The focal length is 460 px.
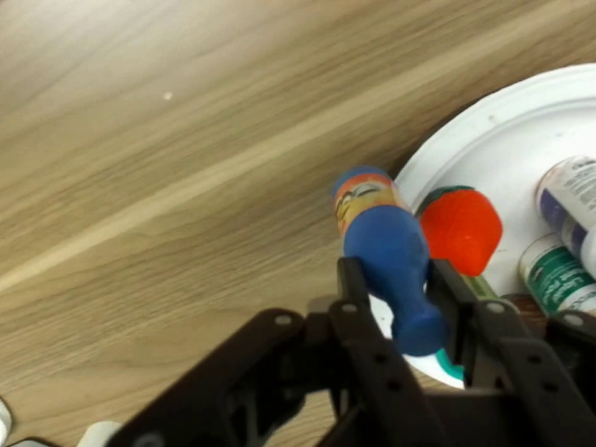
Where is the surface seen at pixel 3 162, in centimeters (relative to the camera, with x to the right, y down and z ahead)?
(-16.7, -3.4, 26.6)

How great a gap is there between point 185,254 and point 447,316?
0.187 metres

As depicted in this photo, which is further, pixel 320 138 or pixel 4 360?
pixel 4 360

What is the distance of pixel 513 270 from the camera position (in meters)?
0.286

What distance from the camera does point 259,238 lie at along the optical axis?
0.282m

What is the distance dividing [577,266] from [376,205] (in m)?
0.135

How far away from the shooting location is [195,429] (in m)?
0.084

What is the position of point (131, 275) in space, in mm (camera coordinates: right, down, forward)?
(-107, 34, 298)

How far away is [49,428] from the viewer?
371 mm

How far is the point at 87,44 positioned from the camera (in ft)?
0.768

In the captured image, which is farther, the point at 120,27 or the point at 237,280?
the point at 237,280

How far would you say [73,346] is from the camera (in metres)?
0.328

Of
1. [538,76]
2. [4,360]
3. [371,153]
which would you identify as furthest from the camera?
[4,360]

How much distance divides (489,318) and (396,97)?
0.493 feet

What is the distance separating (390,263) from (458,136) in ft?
0.331

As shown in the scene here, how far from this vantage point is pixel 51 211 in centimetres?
27.9

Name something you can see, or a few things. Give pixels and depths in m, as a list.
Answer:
- red-orange toy (463, 229): 0.226 m
- blue bottle (385, 243): 0.165 m

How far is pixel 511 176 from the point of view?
254 mm
